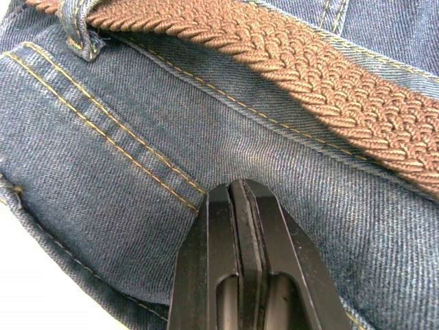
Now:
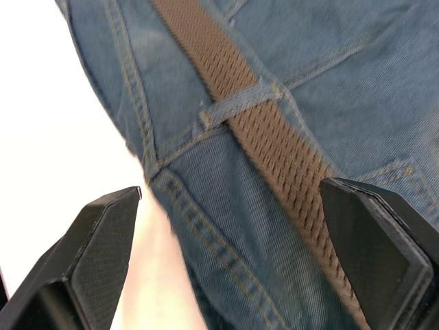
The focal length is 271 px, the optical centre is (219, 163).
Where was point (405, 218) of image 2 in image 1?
on the gripper
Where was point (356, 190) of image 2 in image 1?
on the gripper
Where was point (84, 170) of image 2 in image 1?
out of view
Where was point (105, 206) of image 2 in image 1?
on the gripper
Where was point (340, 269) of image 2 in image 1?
on the gripper
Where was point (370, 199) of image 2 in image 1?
on the gripper
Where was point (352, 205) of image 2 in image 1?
on the gripper
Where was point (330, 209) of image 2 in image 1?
on the gripper
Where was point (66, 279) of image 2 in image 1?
on the gripper
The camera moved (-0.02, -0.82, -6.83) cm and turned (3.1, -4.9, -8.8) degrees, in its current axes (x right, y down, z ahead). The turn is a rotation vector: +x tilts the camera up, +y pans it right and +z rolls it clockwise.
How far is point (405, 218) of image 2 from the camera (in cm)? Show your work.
Match in image 1: it moves with the camera, so can't triangulate
Depth by eye ≈ 6.4 cm
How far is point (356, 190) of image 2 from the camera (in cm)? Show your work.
Match in image 1: it moves with the camera, so can't triangulate
Depth by eye ≈ 7.7 cm
